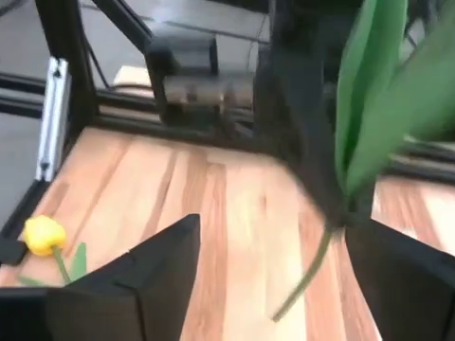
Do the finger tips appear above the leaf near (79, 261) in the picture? yes
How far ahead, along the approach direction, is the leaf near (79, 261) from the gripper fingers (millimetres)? approximately 170mm
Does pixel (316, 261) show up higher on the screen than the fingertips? no
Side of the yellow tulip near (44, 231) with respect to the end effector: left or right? left
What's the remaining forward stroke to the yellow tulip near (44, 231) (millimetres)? approximately 174mm
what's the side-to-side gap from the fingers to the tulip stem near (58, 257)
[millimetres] left 203mm
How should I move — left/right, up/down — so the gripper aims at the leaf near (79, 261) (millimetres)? left 183mm; down 145mm
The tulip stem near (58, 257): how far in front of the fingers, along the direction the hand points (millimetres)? approximately 170mm
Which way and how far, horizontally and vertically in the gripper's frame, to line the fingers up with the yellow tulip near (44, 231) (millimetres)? left 214mm; down 111mm
